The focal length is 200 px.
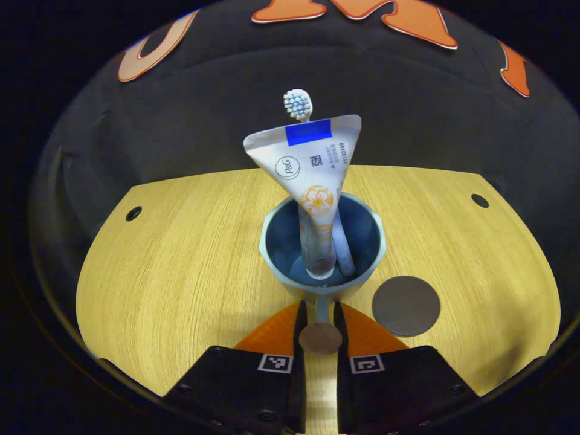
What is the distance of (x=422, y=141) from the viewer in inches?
12.72

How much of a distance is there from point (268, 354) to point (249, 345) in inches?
0.53

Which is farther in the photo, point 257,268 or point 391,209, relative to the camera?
point 391,209

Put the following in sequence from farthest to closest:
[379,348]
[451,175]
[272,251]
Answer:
[451,175] > [272,251] > [379,348]

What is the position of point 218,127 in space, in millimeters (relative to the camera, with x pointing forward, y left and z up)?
(359, 165, 224)

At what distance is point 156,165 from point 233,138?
289 millimetres

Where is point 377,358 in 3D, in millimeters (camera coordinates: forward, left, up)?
(57, -37, -74)

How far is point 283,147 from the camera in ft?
0.273

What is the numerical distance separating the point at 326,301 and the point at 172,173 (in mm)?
566

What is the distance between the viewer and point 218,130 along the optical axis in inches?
14.45

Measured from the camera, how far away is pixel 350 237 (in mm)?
169

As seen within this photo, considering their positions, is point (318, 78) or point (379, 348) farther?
point (318, 78)

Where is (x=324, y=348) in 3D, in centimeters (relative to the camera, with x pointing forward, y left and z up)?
(8.0, -1.5, -8.1)

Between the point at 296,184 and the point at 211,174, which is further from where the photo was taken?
the point at 211,174

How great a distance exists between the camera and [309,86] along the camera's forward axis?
27.3 cm

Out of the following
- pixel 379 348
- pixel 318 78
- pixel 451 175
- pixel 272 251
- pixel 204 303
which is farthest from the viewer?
pixel 451 175

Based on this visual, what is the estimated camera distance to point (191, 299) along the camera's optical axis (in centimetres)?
20.4

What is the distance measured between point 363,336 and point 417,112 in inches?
16.95

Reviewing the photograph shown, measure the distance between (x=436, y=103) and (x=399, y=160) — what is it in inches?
7.47

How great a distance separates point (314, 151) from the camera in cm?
8.4

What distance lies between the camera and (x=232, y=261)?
0.808 feet

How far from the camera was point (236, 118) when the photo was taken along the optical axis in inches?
13.42

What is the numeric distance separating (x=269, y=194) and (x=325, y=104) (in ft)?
0.745
